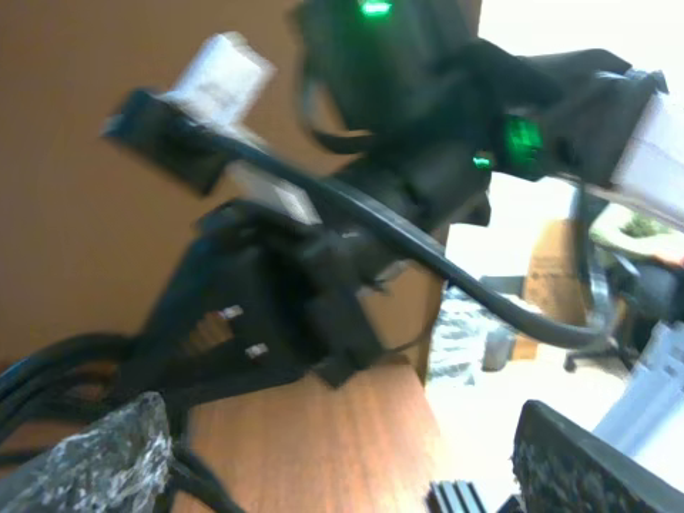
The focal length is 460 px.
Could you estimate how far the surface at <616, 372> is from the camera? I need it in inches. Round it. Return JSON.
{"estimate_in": 95}
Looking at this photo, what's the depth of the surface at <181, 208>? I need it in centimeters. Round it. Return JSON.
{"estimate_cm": 80}
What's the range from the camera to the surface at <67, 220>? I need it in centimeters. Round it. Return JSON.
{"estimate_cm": 80}
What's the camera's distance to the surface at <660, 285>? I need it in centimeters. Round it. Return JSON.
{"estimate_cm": 210}
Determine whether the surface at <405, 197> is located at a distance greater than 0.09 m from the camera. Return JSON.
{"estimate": true}
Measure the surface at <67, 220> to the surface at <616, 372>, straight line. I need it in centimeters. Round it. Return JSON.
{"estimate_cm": 261}
